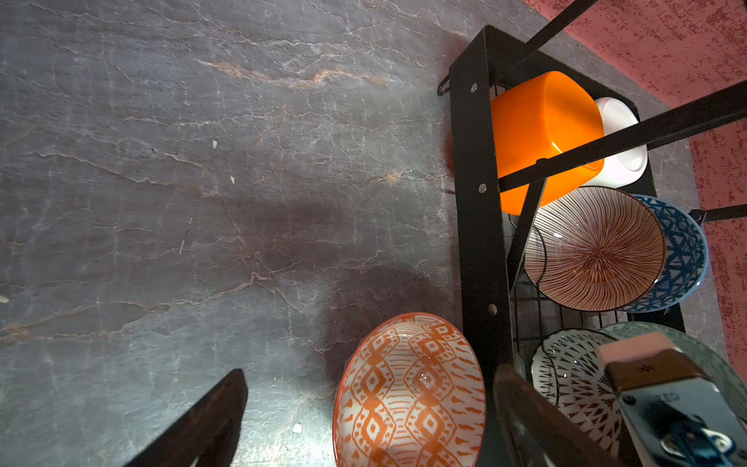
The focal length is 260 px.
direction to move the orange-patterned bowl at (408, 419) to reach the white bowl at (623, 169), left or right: right
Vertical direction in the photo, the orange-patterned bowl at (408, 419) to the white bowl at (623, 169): up.
